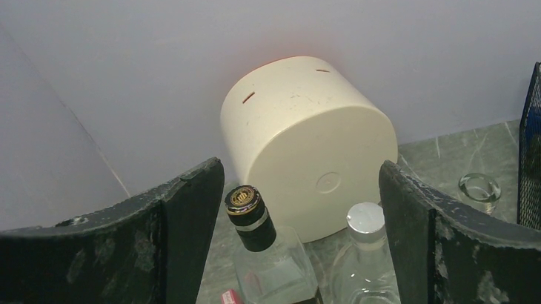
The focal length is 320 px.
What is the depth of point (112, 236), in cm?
6.6
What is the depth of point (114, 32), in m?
0.496
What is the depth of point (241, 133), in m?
0.422
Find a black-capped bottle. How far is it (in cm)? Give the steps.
Location: (276, 276)
Endpoints: (233, 256), (299, 240)
Span in pixels = sqrt((299 - 233)^2 + (256 - 240)^2) = 68 px
Actual span ≈ 6.1 cm
Distance = focal length * actual span / span in pixels = 320 * 6.1 / 68 = 28.7 cm
